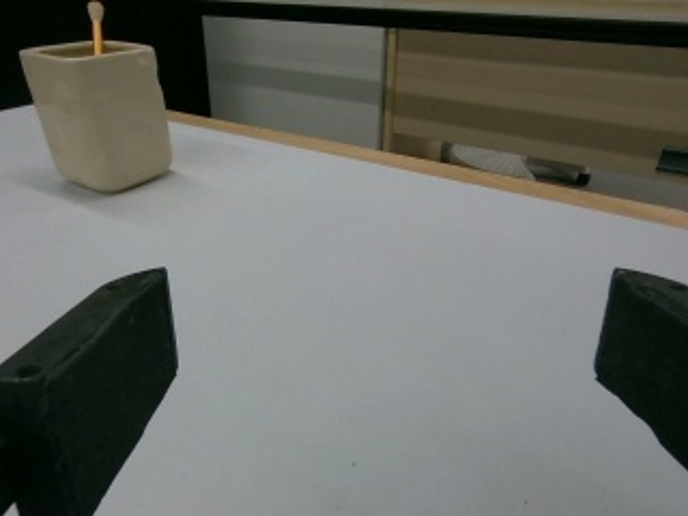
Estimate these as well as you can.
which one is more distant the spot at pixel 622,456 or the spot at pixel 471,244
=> The spot at pixel 471,244
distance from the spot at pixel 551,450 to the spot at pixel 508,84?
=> Roughly 52.5in
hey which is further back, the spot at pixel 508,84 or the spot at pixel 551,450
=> The spot at pixel 508,84
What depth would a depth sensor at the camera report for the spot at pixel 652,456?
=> Roughly 7.1in
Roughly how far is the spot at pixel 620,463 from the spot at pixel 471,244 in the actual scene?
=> Roughly 6.8in
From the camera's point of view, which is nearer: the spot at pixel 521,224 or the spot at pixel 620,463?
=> The spot at pixel 620,463
